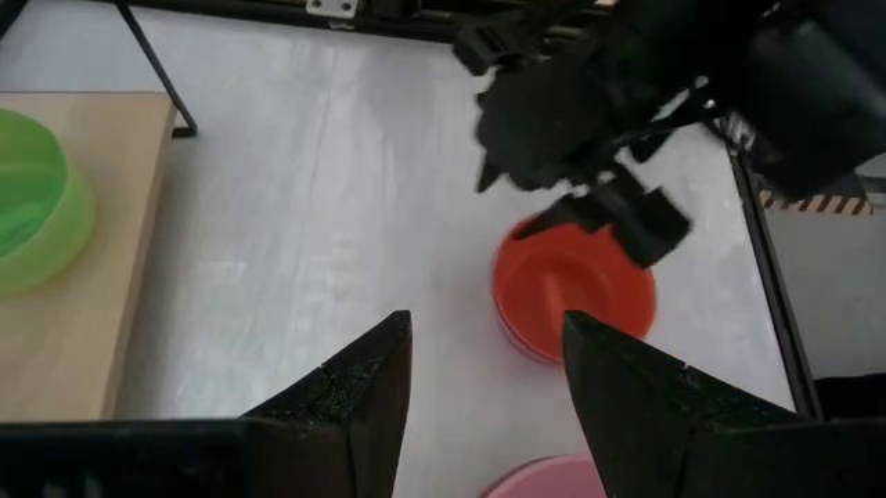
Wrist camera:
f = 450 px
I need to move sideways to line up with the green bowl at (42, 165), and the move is 287mm left.
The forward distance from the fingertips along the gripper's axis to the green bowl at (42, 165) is 207mm.
